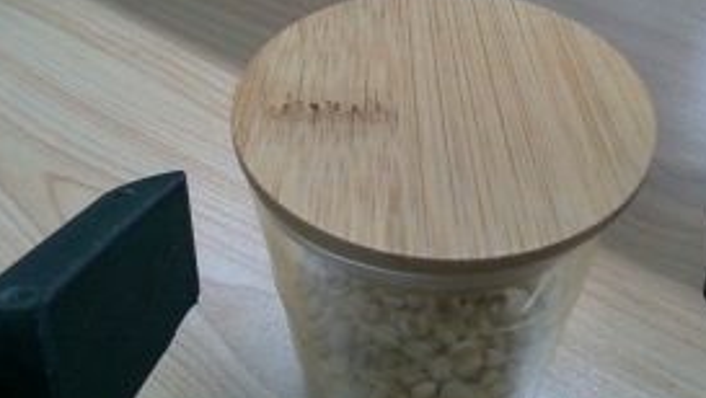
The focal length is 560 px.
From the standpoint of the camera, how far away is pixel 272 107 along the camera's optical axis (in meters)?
0.090

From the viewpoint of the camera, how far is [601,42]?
0.096 metres

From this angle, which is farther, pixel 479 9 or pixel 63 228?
pixel 479 9

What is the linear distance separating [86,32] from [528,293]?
25.1 cm

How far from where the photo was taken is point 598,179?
0.248 feet

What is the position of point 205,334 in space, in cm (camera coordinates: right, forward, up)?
(-3.9, 15.7, -3.6)

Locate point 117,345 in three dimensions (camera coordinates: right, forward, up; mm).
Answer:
(-30, 75, -18)

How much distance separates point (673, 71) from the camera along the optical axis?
0.221 m

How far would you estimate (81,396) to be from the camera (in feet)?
0.224

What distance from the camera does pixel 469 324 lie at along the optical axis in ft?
0.278

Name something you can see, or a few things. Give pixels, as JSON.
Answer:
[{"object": "glass", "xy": [440, 280]}]

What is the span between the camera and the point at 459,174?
0.256 feet

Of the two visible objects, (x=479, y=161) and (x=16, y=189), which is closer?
(x=479, y=161)

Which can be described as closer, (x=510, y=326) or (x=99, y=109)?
(x=510, y=326)

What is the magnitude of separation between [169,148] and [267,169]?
0.451ft

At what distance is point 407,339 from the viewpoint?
9.0 cm

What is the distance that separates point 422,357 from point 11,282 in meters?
0.059

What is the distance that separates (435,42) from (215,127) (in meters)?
0.132
